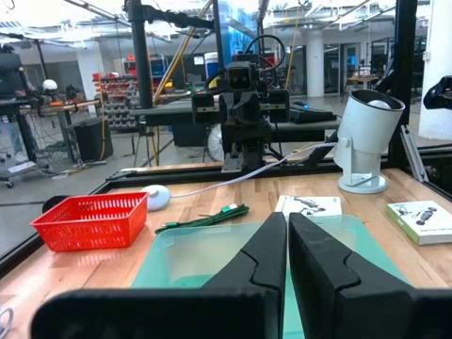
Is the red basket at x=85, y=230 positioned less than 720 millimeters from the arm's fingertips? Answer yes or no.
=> Yes
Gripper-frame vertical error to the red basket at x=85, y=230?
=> Down: 153 millimeters
